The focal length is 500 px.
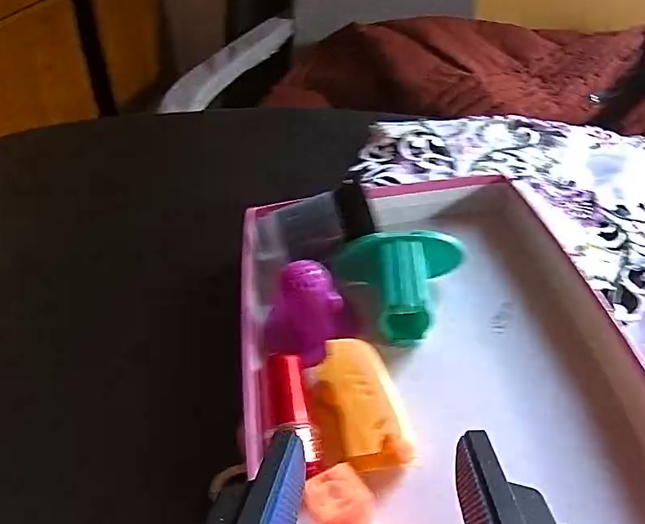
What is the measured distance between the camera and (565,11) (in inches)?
31.82

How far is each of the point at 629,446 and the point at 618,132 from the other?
22.71 inches

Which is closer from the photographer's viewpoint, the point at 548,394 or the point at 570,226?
the point at 548,394

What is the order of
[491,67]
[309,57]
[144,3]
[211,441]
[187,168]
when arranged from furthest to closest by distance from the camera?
1. [144,3]
2. [309,57]
3. [491,67]
4. [187,168]
5. [211,441]

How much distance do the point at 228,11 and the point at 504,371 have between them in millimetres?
1138

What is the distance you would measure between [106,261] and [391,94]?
1.657ft

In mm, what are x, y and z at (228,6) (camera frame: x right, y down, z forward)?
(-242, -624, 1102)

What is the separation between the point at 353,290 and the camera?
31.0 centimetres

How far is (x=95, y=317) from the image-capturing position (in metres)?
0.326

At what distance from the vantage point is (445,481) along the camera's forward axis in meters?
0.207

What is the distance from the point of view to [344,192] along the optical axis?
307 mm

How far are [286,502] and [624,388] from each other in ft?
0.674

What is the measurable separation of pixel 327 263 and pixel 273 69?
2.834ft

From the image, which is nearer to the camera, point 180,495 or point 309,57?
point 180,495

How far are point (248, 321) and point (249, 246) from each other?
67 millimetres

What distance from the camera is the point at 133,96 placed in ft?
4.039

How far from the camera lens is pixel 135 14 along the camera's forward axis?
1174mm

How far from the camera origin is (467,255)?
326mm

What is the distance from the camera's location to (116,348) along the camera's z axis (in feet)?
0.987

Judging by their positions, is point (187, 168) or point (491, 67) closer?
point (187, 168)

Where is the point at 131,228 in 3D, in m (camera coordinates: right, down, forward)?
(-0.163, -0.031, 0.405)

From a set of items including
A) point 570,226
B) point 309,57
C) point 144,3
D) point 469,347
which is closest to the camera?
point 469,347

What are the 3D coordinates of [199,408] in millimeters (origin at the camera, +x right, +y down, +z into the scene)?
(-68, 78, 259)
